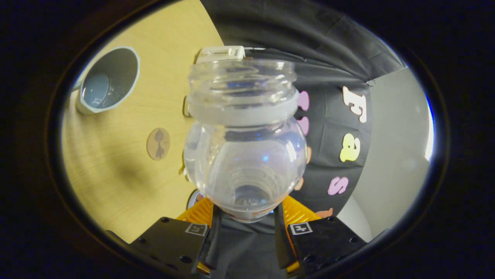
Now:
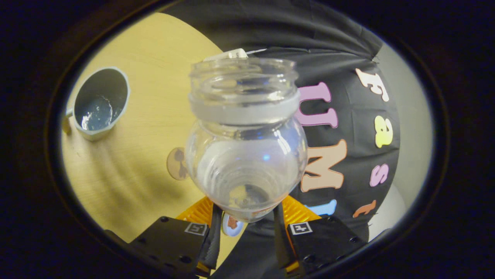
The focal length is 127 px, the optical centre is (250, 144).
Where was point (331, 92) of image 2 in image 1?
[310, 102]
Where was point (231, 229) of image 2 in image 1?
hidden
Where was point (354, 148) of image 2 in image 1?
[318, 157]
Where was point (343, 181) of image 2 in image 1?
[302, 185]
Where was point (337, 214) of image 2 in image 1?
hidden
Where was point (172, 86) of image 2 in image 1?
[168, 69]
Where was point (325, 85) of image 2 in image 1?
[307, 95]
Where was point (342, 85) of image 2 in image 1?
[324, 98]
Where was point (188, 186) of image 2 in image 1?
[162, 167]
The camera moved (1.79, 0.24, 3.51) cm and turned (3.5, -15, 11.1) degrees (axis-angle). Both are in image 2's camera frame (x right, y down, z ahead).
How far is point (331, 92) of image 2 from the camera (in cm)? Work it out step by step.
Match in image 1: (310, 102)
Lens distortion: too large to triangulate
Estimated depth ≈ 61.7 cm
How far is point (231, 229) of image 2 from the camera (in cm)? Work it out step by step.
Match in image 1: hidden, so can't triangulate
Estimated depth ≈ 36.7 cm
